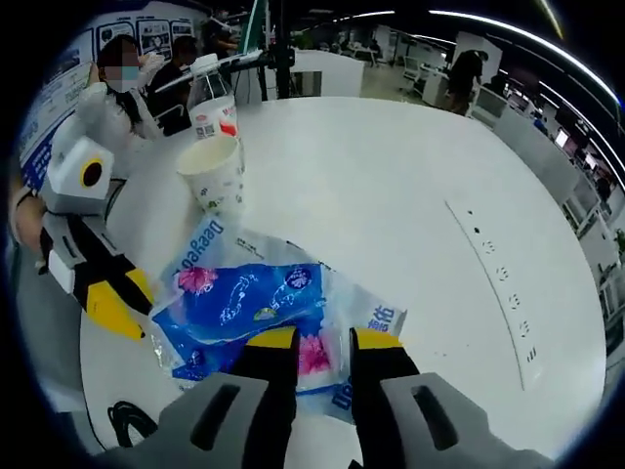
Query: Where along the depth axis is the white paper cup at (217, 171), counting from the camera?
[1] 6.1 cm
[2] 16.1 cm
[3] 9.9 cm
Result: 2
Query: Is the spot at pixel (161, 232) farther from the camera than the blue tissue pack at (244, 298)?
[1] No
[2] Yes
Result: 2
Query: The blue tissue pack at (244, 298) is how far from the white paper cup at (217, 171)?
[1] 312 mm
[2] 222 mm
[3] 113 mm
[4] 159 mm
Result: 3
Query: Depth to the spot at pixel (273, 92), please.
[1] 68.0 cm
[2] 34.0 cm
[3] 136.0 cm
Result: 3
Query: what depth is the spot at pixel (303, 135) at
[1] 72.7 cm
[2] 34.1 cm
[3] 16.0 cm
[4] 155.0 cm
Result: 2
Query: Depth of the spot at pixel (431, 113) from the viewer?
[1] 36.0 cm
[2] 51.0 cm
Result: 2
